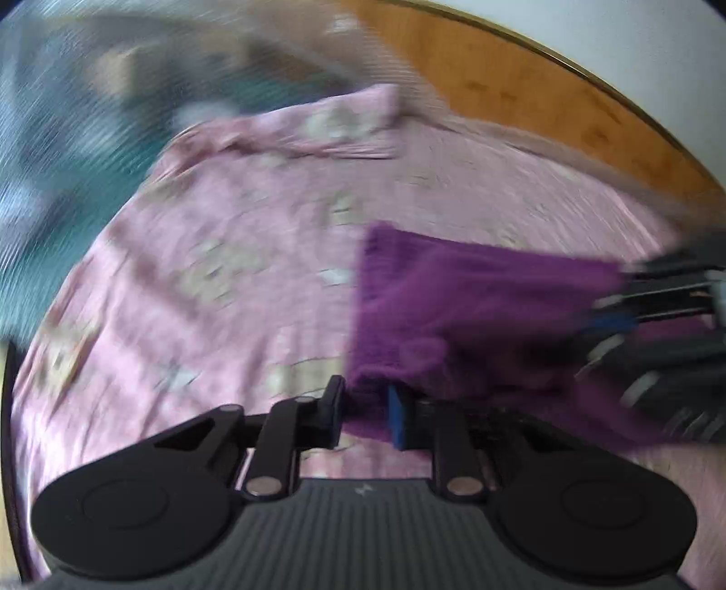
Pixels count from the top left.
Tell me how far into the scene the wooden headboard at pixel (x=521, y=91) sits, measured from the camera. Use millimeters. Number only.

487

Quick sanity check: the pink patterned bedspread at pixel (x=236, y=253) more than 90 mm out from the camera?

Yes.

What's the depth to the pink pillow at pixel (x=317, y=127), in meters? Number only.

0.370

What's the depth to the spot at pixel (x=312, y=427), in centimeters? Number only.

9.2

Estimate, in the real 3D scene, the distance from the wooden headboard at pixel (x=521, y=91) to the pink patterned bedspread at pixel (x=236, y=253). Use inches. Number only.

22.7

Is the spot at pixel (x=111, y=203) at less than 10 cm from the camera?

No.

